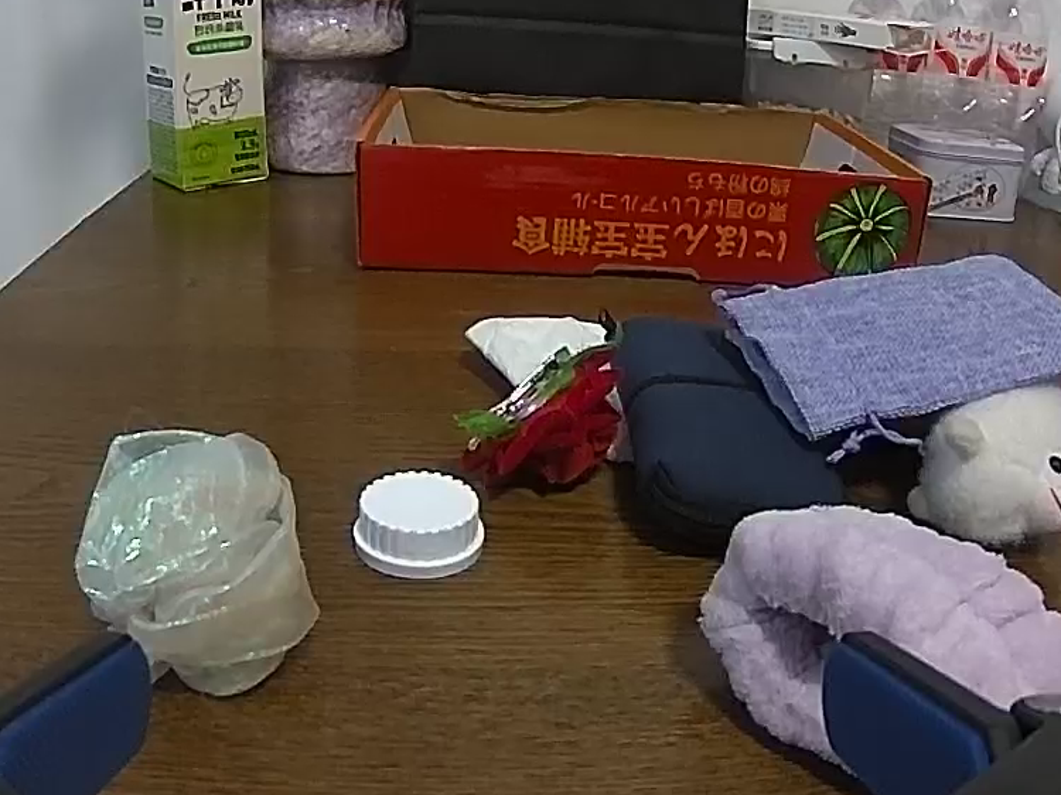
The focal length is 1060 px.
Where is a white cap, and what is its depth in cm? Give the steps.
Pixel: (419, 524)
Opposite edges: (351, 525), (483, 525)
Apparent size = 483 - 351 = 132 px
Real size ≈ 4.0 cm
Distance = focal length * real size / apparent size = 1060 * 4.0 / 132 = 32.1 cm
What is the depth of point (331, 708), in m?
0.261
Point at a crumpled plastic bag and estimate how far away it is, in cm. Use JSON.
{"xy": [197, 562], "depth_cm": 24.3}
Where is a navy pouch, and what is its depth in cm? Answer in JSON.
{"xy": [706, 429], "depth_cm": 34.8}
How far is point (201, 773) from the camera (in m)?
0.235
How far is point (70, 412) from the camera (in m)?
0.412
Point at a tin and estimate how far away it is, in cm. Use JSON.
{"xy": [959, 167], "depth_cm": 76.9}
